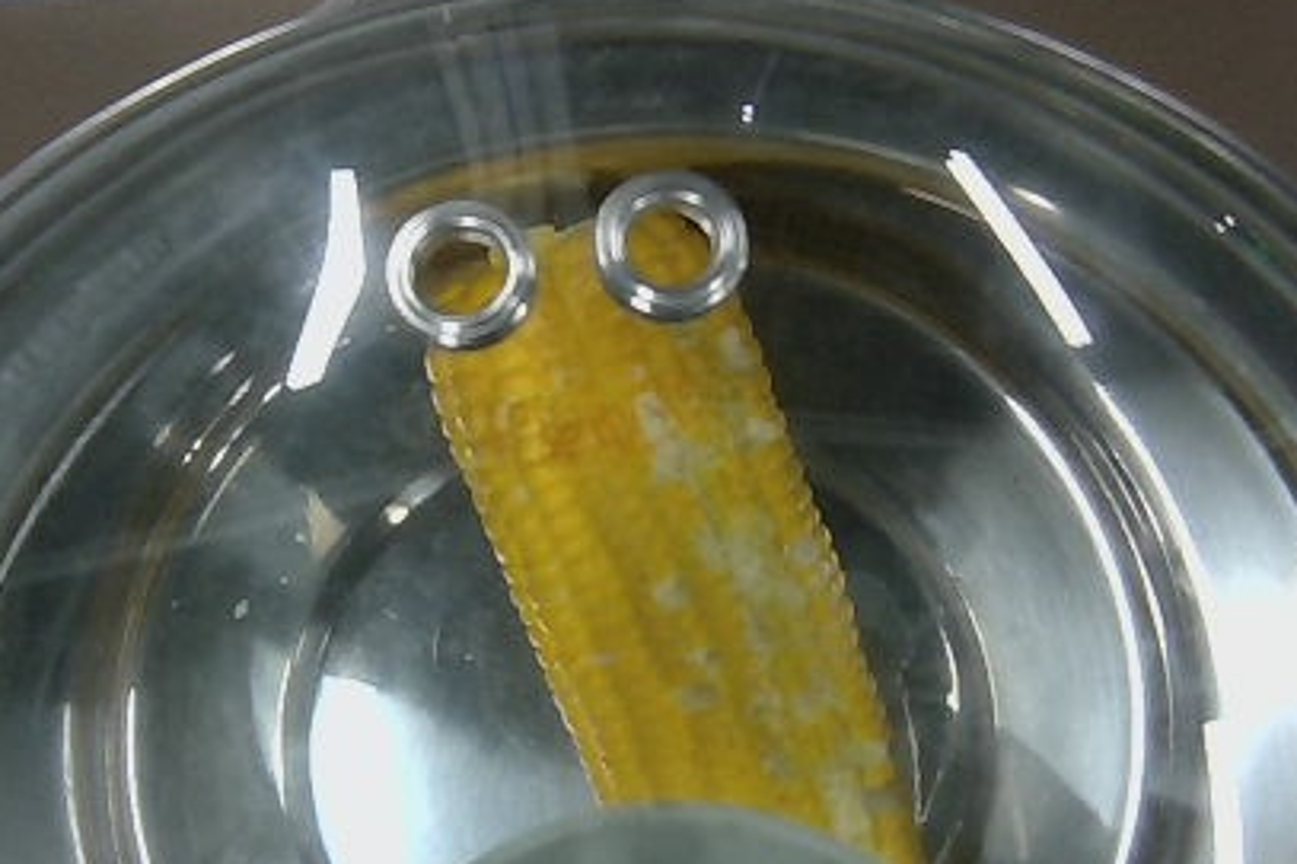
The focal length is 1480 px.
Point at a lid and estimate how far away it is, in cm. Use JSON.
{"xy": [103, 680], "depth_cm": 25.1}
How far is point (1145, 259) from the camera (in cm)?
19.5
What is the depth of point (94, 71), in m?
0.303
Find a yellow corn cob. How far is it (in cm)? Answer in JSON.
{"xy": [623, 444], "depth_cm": 21.8}
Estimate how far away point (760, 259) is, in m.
0.232
